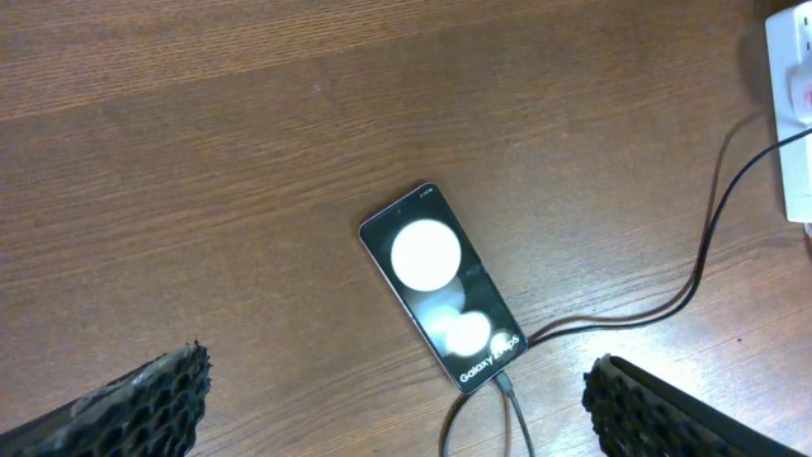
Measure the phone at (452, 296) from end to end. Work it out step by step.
Physical size ≈ 16.2 cm
Edge pixels: (393, 204), (499, 370)
Apparent size = sqrt((499 - 393)^2 + (370 - 204)^2) = 197 px
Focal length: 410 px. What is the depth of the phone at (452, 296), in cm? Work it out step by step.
Depth = focal length * physical size / apparent size = 410 * 16.2 / 197 = 33.7 cm
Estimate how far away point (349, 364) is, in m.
0.32
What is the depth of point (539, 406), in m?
0.36
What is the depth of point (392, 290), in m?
0.32
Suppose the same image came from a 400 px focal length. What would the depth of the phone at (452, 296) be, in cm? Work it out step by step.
Depth = focal length * physical size / apparent size = 400 * 16.2 / 197 = 32.9 cm
